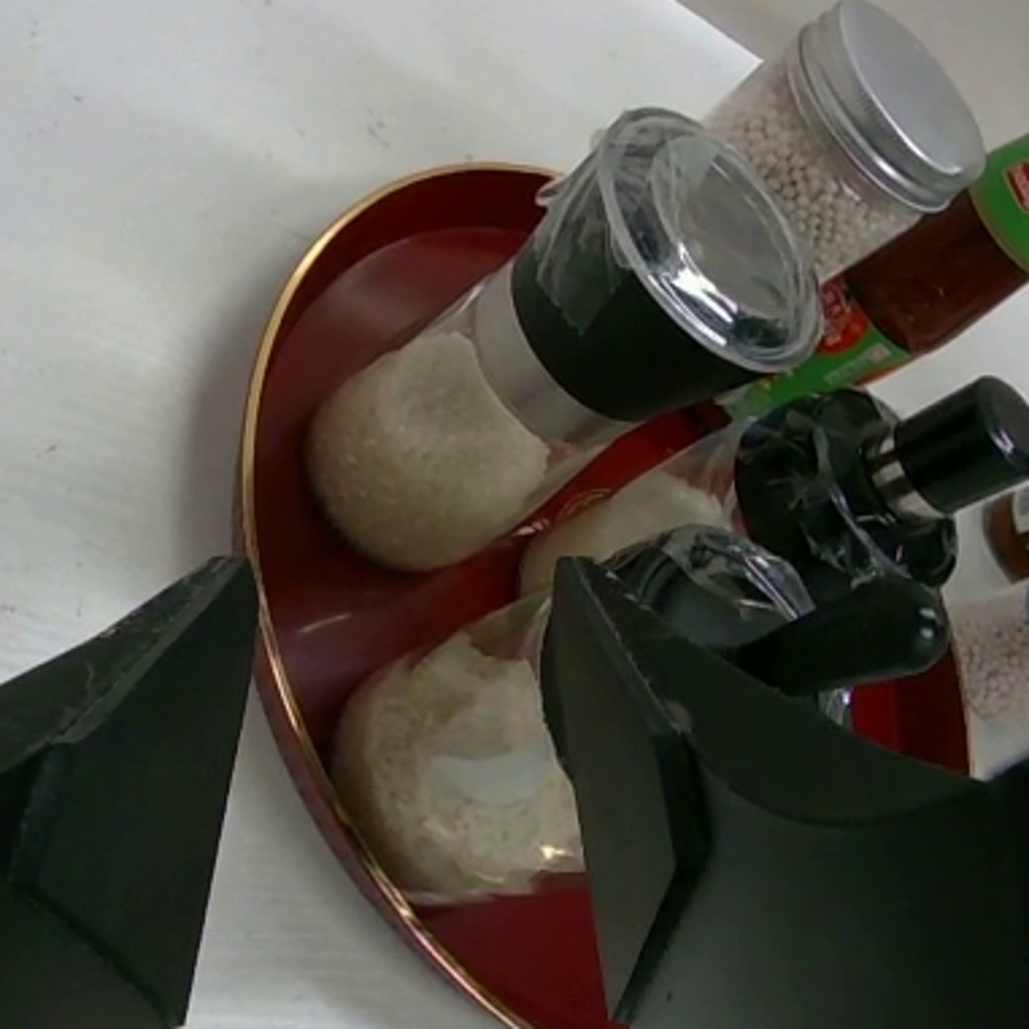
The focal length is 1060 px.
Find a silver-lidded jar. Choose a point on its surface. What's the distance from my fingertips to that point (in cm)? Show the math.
Where the fingertips would meet: at (400, 581), depth ≈ 14.9 cm
Silver-lidded jar: at (852, 125), depth ≈ 25.2 cm
Forward = object depth - fingertip depth = 25.2 - 14.9 = 10.3 cm
Right of the fingertips ≈ 10.5 cm
Down from the fingertips ≈ -9.8 cm
Total distance = √(forward² + right² + down²) = √(10.3² + 10.5² + (-9.8)²) = 17.7 cm
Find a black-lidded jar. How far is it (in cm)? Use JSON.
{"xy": [660, 287], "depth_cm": 19.9}
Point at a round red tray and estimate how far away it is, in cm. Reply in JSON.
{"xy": [414, 244], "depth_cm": 36.1}
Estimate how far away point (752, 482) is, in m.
0.254
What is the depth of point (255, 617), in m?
0.160
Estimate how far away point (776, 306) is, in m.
0.214
